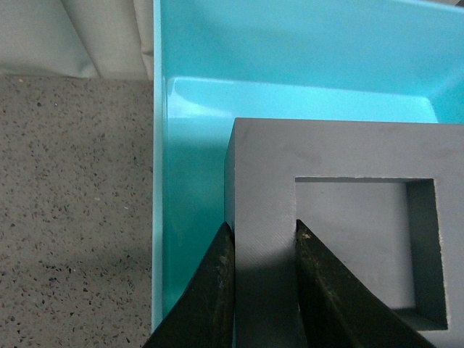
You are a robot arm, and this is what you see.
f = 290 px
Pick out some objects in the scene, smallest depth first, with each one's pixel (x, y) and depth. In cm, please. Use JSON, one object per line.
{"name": "white curtain", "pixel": [80, 38], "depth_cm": 22.1}
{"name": "light blue plastic bin", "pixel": [217, 62], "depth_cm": 24.7}

